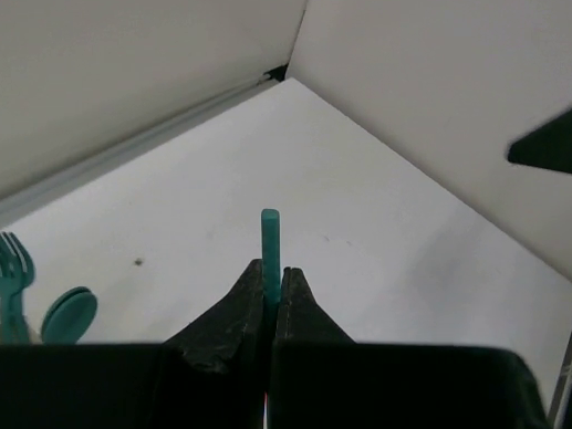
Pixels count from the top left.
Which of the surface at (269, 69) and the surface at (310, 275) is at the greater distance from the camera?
the surface at (269, 69)
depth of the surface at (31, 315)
approx. 49.0 cm
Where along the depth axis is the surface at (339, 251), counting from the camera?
approx. 66.9 cm
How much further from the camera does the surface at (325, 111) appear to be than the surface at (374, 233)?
approx. 17.5 cm
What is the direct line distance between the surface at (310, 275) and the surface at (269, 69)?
approx. 48.5 cm
